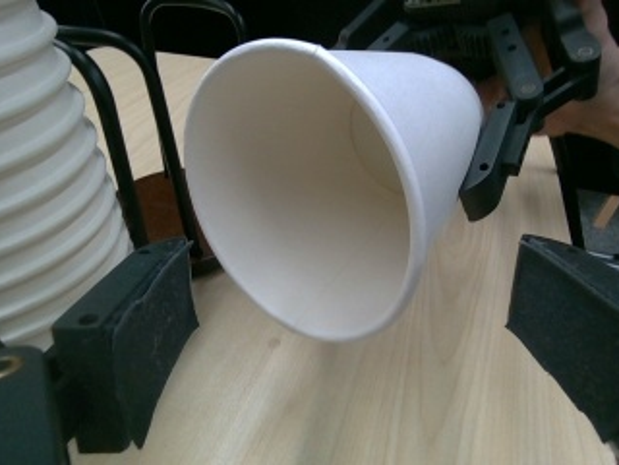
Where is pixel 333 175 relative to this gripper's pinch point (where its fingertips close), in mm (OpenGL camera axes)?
(-1, 28, -48)

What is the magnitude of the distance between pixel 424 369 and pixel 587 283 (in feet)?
0.468

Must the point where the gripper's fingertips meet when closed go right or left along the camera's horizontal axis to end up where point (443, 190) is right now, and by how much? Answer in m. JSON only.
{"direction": "right", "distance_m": 0.025}

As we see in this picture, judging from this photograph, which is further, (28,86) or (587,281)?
(28,86)

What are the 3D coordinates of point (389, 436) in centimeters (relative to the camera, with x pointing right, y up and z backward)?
(3.3, -8.4, -17.1)

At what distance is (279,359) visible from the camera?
0.653 feet

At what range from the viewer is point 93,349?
62 mm

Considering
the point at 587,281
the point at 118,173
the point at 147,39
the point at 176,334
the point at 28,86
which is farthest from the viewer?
the point at 147,39

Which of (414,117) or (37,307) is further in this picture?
(37,307)

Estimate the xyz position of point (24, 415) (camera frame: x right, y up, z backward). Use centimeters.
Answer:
(-3.6, -2.3, -5.2)

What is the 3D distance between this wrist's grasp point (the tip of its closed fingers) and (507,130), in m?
0.079

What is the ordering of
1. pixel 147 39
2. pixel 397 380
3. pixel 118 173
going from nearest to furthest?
1. pixel 118 173
2. pixel 397 380
3. pixel 147 39

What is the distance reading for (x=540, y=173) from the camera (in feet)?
1.108

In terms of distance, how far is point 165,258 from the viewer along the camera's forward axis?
8.1 centimetres

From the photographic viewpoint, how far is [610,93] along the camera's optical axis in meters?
0.235

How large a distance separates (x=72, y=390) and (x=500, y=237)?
0.870 ft

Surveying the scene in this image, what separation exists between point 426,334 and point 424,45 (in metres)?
0.140

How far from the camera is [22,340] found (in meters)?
0.141

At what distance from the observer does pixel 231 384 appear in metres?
0.188

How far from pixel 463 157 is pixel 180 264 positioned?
0.094 m

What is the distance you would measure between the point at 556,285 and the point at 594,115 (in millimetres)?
222

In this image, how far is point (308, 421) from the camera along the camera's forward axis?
176 millimetres

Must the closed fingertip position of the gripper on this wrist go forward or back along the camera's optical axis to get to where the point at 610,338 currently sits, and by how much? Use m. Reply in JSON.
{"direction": "back", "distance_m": 0.051}

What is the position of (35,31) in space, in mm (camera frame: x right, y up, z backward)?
(-77, 57, -117)

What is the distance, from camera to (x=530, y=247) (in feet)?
0.262

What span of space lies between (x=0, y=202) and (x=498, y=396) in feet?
0.661
